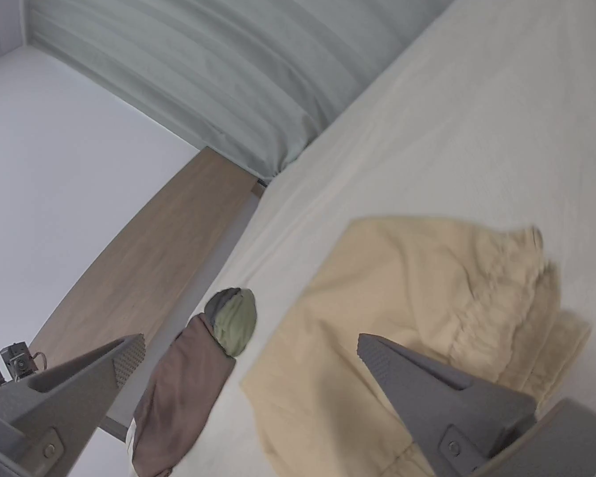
- the spot at [283, 368] observed depth: 207 mm
- sensor-to-spot at [227, 76] distance: 932 mm
- range to the spot at [304, 60]: 828 mm
